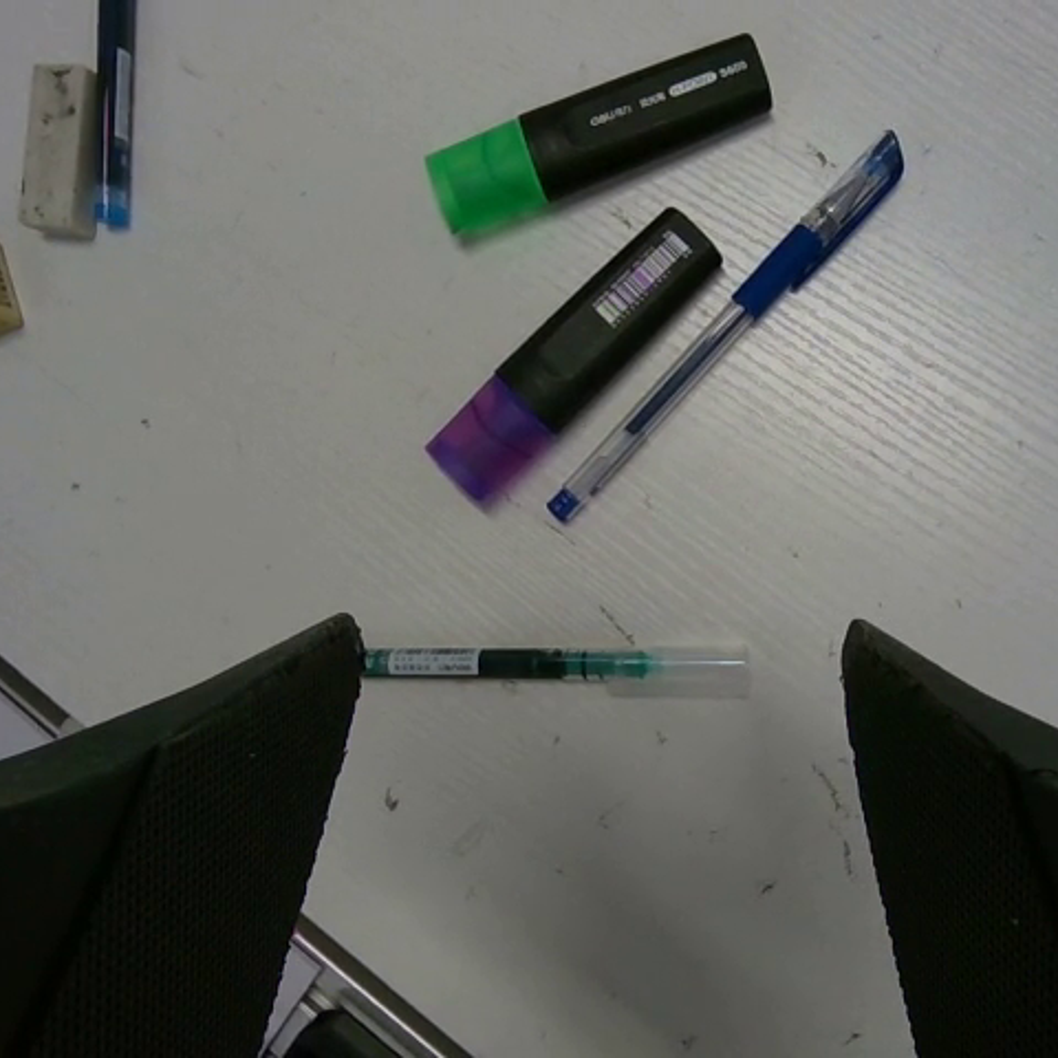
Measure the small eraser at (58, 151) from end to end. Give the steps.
Physical span ≈ 5.7 cm
Endpoints: (58, 65), (58, 234)
Apparent span = 234 − 65 = 169 px
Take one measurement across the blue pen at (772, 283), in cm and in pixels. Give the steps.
Physical span ≈ 14.7 cm
Endpoints: (558, 518), (897, 148)
Apparent span = √((897 − 558)² + (518 − 148)²) = 502 px
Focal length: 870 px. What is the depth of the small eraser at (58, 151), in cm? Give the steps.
Distance = focal length × physical span / apparent span = 870 × 5.7 / 169 = 29.3 cm
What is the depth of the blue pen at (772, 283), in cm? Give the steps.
Distance = focal length × physical span / apparent span = 870 × 14.7 / 502 = 25.5 cm
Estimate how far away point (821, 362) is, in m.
0.258
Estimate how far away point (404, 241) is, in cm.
27.9
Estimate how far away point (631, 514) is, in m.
0.268
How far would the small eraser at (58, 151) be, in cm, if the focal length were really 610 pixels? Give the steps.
Distance = focal length × physical span / apparent span = 610 × 5.7 / 169 = 20.6 cm
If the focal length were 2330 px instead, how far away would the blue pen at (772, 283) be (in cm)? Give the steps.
Distance = focal length × physical span / apparent span = 2330 × 14.7 / 502 = 68.2 cm
